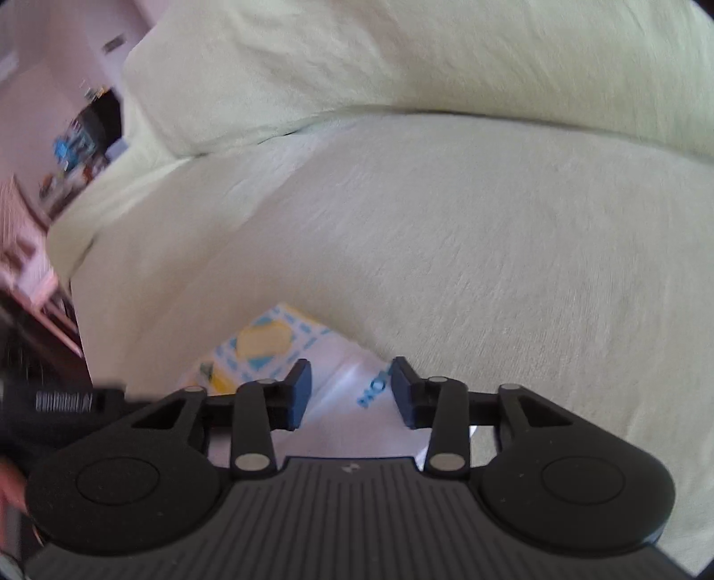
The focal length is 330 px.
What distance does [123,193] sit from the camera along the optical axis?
0.856 metres

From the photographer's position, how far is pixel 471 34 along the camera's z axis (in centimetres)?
28.2

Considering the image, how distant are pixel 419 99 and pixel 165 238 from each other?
0.483 meters

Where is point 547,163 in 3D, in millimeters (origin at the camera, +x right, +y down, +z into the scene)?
(195, -122, 271)

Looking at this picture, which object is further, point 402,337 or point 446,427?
point 402,337

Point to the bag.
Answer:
(268, 344)

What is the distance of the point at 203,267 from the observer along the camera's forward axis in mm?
405

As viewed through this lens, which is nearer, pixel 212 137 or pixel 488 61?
pixel 488 61

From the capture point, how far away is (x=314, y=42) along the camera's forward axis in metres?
0.396

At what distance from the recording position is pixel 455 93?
367mm

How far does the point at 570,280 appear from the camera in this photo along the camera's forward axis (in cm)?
19.5

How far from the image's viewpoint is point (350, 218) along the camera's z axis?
33.6 centimetres

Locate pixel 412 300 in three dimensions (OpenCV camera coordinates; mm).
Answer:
(45, 10, 244)

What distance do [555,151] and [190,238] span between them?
1.678ft

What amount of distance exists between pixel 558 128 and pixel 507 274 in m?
0.231

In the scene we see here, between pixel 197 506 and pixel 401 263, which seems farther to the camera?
pixel 401 263

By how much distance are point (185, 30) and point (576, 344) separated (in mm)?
792

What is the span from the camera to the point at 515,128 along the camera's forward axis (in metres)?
0.327
